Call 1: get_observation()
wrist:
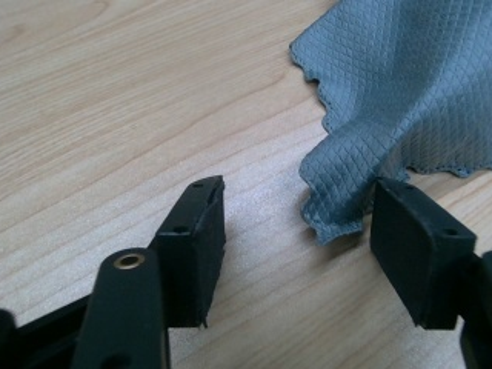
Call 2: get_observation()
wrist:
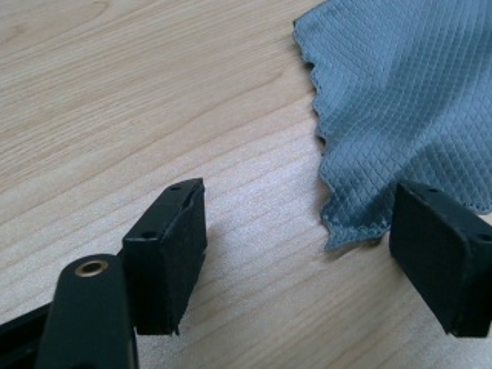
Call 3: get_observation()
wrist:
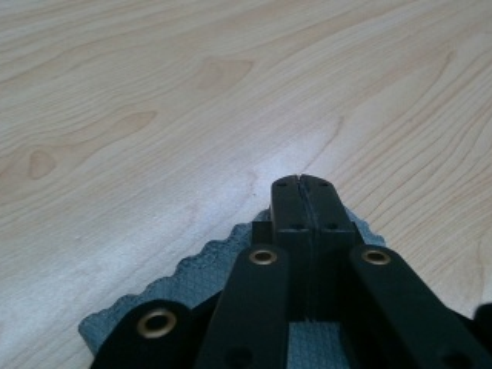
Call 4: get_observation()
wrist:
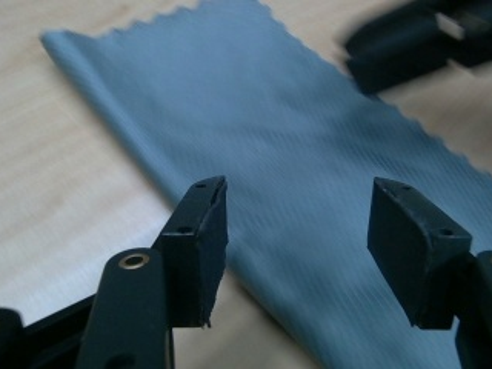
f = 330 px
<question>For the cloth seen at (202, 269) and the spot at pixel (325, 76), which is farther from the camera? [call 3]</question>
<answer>The spot at pixel (325, 76).</answer>
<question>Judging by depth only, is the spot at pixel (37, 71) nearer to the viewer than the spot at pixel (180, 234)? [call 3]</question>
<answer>No.</answer>
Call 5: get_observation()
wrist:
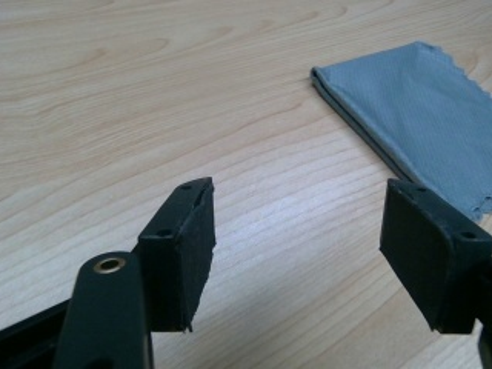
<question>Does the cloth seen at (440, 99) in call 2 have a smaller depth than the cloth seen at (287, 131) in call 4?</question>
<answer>Yes.</answer>
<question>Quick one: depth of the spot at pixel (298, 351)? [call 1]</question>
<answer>9.2 centimetres.</answer>
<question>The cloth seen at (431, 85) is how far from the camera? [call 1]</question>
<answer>10.4 centimetres.</answer>
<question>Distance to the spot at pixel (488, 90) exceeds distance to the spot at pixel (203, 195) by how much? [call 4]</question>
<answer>9.7 centimetres.</answer>
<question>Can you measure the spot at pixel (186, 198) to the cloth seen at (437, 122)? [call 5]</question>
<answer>18.8 centimetres.</answer>
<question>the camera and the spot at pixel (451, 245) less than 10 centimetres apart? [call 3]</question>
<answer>No.</answer>
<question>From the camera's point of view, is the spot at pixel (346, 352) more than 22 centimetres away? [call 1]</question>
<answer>No.</answer>
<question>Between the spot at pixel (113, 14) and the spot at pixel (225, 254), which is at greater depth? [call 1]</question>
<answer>The spot at pixel (113, 14).</answer>
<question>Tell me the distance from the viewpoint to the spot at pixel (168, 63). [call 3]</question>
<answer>19.5 centimetres.</answer>
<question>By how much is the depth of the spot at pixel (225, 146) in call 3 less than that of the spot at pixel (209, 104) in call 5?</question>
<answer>2.6 centimetres.</answer>
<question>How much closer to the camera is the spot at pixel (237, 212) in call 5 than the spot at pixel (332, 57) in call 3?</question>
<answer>5.7 centimetres.</answer>
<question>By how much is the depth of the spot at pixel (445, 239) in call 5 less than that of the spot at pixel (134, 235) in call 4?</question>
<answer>6.3 centimetres.</answer>
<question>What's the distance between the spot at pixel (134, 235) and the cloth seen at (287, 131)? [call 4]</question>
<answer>8.1 centimetres.</answer>
